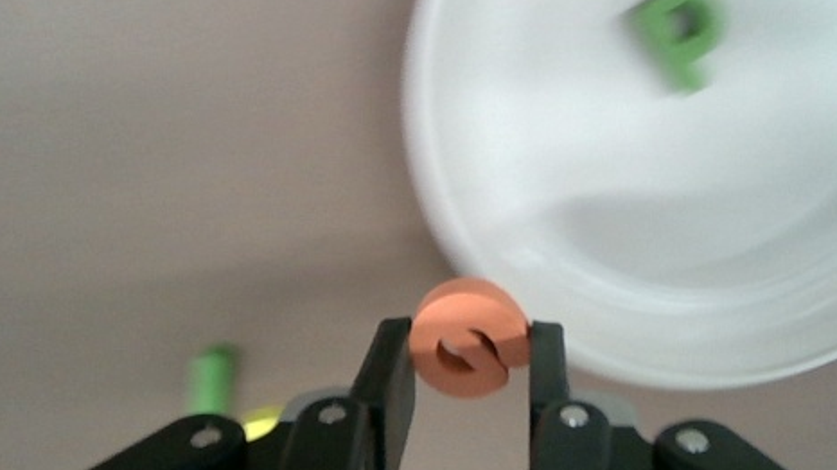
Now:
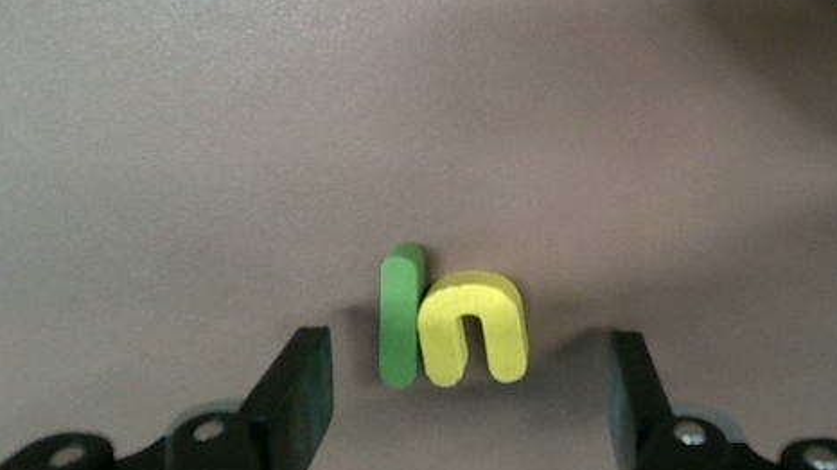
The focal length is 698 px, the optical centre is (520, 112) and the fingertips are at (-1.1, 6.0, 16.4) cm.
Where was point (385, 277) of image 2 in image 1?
[192, 373]
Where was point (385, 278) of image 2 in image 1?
[191, 374]
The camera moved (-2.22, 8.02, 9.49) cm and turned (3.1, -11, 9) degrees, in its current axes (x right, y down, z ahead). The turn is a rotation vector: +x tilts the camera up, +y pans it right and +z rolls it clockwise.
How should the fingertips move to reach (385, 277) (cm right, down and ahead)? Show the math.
Same point in image 1: (192, 373)
Lens distortion: small
Corrected for the turn = (192, 373) rotated by (-3.1, 11, -9) degrees = (383, 435)
Shift in y = 435 - 277 = 158 px
Pixels from centre = 435 - 112 = 323 px
Depth = (focal length * move down - pixels from centre * move ahead) / shift = (698 * 8.02 - 323 * 9.49) / 158 = (5597.96 - 3065.27) / 158 = 2532.69 / 158 = 16.0 cm
Right of the camera = (x - centre x) * depth / focal length = (385 - 520) * 16.0 / 698 = -3.1 cm
Down from the camera = (y - centre y) * depth / focal length = (277 - 112) * 16.0 / 698 = 3.8 cm
Offset = (right, down, depth) - fingertips = (-3.1, 3.8, 16.0) - (-1.1, 6.0, 16.4) = (-2.0, -2.2, -0.4) cm
Would the fingertips close on that exact spot? no
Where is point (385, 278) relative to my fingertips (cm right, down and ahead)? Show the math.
Same point in image 1: (191, 374)
Lens distortion: small
Corrected for the turn = (191, 374) rotated by (-3.1, 11, -9) degrees = (382, 436)
Shift in y = 436 - 278 = 158 px
Pixels from centre = 436 - 112 = 324 px
Depth = (focal length * move down - pixels from centre * move ahead) / shift = (698 * 8.02 - 324 * 9.49) / 158 = (5597.96 - 3074.76) / 158 = 2523.2 / 158 = 16.0 cm
Right of the camera = (x - centre x) * depth / focal length = (385 - 520) * 16.0 / 698 = -3.1 cm
Down from the camera = (y - centre y) * depth / focal length = (278 - 112) * 16.0 / 698 = 3.8 cm
Offset = (right, down, depth) - fingertips = (-3.1, 3.8, 16.0) - (-1.1, 6.0, 16.4) = (-2.0, -2.2, -0.4) cm
Would the fingertips close on that exact spot? no
